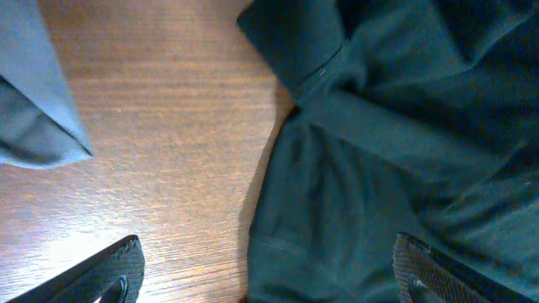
<question>7 centimetres forward along the gripper axis — would that still leave it short of the black fabric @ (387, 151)?</question>
<answer>Yes.</answer>
<question>How far from the tips of my gripper is the grey-blue cloth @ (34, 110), in cm? Reply in plain English.</question>
<answer>Measured at the fingertips, my distance to the grey-blue cloth is 13.0 centimetres.</answer>
<question>Determine the left-right offset of the black fabric from the fingertips. [cm] Reply in plain English.</question>
<answer>The lateral offset of the black fabric from the gripper fingertips is 10.4 centimetres to the right.</answer>
